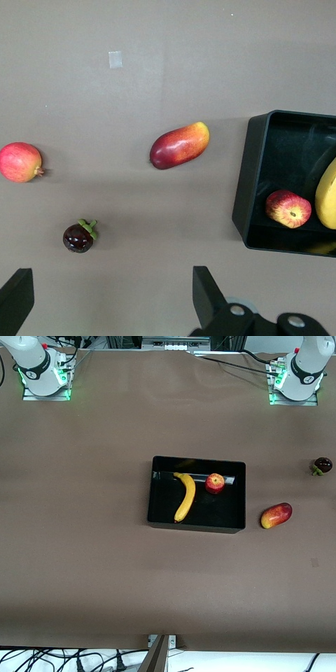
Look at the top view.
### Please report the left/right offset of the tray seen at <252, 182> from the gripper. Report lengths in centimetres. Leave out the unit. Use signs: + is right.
+21.9

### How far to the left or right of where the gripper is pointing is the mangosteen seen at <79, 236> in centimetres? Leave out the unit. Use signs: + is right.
-9.4

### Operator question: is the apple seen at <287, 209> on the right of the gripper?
yes

